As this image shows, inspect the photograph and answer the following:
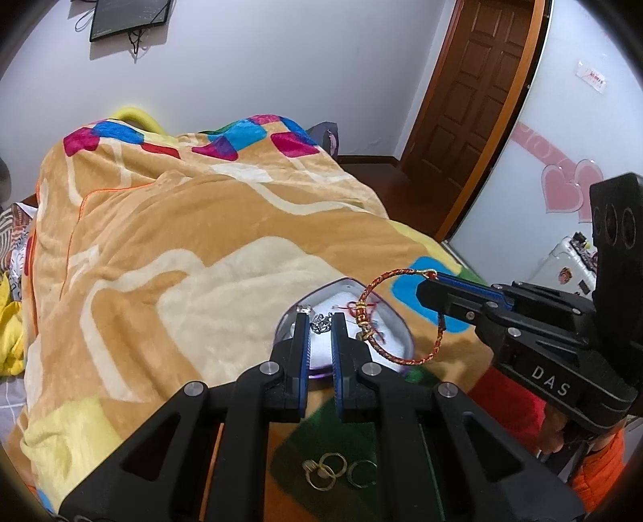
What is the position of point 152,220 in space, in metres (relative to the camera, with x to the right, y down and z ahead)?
(-0.186, -0.042, 0.223)

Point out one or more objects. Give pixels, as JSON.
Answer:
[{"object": "small silver charm", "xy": [320, 322]}]

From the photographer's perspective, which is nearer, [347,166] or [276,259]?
[276,259]

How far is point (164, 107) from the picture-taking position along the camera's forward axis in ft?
2.982

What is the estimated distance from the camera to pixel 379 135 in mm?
1881

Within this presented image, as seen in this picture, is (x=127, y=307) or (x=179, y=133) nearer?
(x=127, y=307)

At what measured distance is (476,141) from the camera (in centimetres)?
139.7

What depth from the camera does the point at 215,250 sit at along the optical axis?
0.764ft

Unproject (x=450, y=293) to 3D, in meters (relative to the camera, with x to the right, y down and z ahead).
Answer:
(0.074, 0.020, 0.128)

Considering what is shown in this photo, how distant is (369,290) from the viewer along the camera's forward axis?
0.674 feet

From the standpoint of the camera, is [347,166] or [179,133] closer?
[179,133]

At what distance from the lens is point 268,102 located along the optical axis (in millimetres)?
1226

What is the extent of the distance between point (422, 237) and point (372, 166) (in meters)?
1.878

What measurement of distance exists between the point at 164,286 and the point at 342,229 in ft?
0.709

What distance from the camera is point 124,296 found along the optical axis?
0.557 feet

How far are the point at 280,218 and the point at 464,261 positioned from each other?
1216 mm

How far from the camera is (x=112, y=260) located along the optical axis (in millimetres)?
191

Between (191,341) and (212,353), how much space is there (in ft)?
0.067
